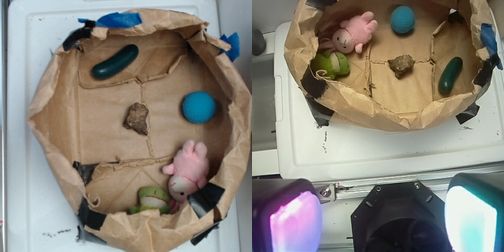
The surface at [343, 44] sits 27.4 centimetres from the camera.
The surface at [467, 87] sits 29.6 centimetres from the camera.
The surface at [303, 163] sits 29.0 centimetres from the camera.
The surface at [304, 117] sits 29.9 centimetres from the camera.
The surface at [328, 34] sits 30.3 centimetres from the camera.
